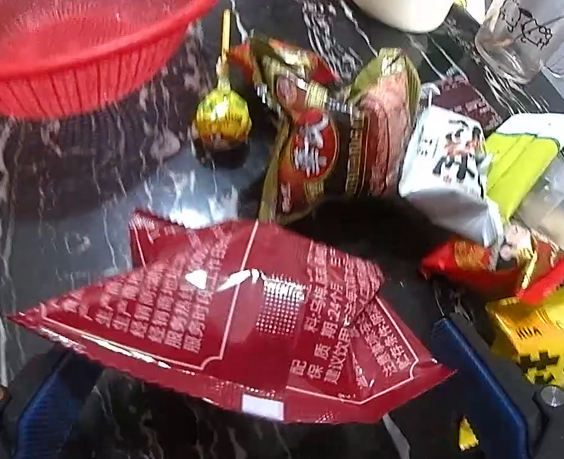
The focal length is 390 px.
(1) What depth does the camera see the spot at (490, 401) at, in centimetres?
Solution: about 7.6 cm
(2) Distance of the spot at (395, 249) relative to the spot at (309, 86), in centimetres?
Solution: about 8.8 cm
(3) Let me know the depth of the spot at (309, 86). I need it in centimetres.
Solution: about 13.9 cm
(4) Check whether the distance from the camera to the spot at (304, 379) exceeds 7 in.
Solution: no
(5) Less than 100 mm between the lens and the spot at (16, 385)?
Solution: yes
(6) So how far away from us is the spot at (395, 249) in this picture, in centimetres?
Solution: about 18.0 cm
